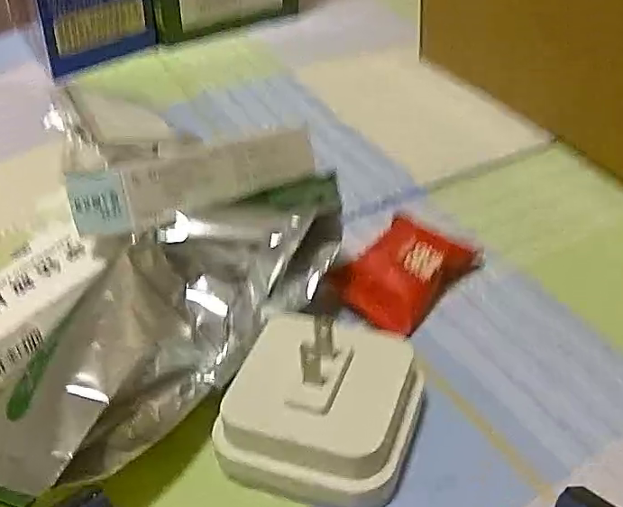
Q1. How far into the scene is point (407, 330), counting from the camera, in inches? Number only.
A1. 10.6

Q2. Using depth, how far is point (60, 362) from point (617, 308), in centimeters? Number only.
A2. 23.1

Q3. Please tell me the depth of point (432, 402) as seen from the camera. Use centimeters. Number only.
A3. 24.5

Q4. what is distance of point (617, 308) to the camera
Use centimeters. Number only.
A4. 27.9

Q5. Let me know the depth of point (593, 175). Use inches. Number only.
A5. 14.4

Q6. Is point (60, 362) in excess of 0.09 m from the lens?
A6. Yes.

